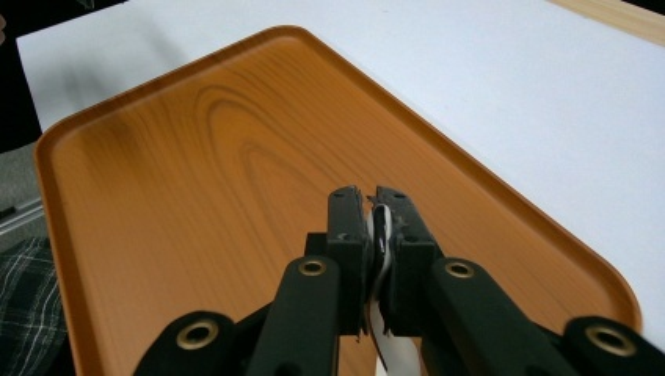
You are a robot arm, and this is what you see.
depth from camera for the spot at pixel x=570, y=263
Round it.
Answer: 20 centimeters.
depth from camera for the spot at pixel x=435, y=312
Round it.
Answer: 7 centimeters.
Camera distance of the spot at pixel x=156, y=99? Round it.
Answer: 33 centimeters.
